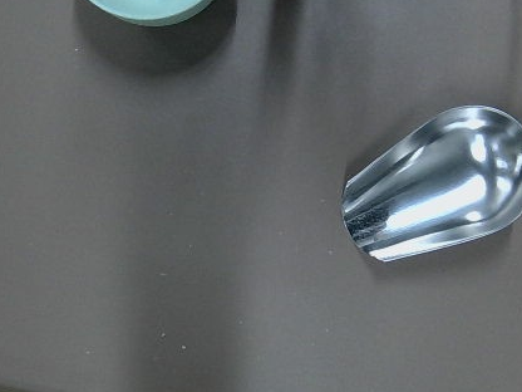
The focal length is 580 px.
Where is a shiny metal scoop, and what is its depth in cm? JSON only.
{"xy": [438, 182], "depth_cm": 45.0}
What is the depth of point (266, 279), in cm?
47.6
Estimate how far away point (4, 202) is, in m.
0.483
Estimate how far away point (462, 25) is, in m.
0.475
